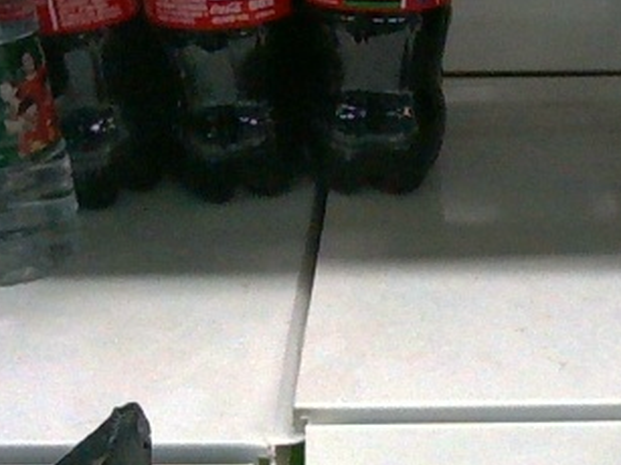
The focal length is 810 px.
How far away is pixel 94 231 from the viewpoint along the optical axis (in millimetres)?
442

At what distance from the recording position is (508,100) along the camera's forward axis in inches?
21.67

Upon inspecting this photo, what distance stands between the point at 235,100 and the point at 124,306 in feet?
0.397

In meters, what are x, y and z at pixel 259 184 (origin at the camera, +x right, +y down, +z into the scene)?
(-0.027, -0.026, 0.457)

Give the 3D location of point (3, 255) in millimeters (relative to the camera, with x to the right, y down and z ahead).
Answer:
(-142, 11, 395)

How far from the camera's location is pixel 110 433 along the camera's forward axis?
93 millimetres

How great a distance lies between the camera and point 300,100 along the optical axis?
443 mm

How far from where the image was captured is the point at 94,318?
376mm

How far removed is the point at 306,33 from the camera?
1.376 feet

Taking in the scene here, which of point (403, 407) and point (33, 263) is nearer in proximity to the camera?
point (403, 407)

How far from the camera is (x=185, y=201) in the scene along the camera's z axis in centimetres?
46.6

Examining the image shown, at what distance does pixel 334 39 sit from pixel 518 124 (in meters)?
0.165

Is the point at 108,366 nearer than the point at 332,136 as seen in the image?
Yes

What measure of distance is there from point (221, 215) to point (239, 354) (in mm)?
122

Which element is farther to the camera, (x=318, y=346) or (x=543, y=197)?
(x=543, y=197)

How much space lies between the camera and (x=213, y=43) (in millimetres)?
408

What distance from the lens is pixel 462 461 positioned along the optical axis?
28.1 cm

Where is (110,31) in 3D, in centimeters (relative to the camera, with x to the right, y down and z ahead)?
(-9.9, -10.1, 41.9)

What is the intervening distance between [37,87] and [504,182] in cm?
24.3

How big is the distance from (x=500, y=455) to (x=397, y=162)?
0.192 metres

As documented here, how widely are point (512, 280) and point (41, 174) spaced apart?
8.70 inches
